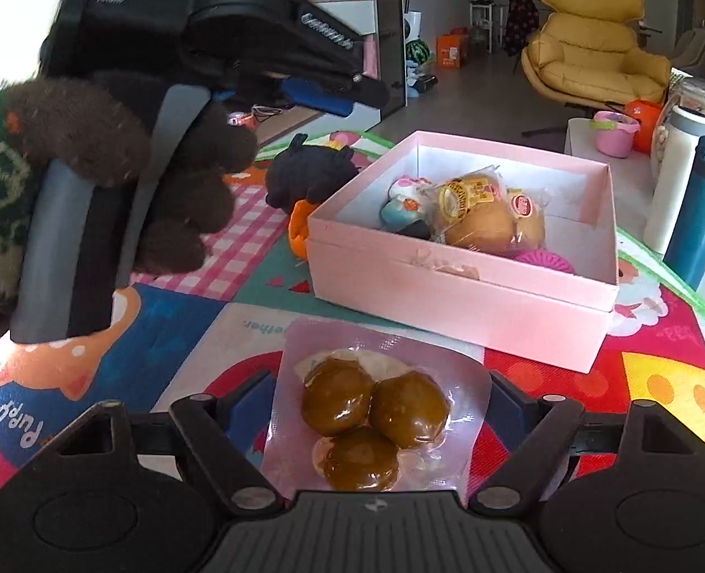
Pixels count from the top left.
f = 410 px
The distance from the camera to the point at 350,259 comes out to 27 cm.
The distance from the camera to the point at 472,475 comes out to 19 cm.
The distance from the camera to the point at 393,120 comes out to 234 cm.
